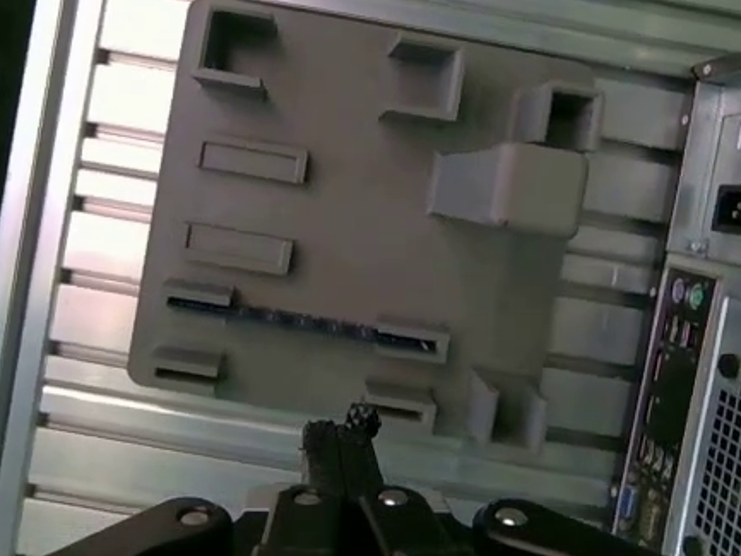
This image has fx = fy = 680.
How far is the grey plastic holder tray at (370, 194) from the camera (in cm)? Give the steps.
Actual size ~ 21.7 cm
Edges: (157, 187), (562, 257)
Size in the image = sqrt((562 - 157)**2 + (257 - 187)**2) = 411 px
Depth = focal length * actual size / size in the image = 680 * 21.7 / 411 = 35.9 cm
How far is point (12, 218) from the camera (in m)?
0.361
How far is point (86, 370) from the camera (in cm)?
36.4
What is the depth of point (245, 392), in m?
0.357
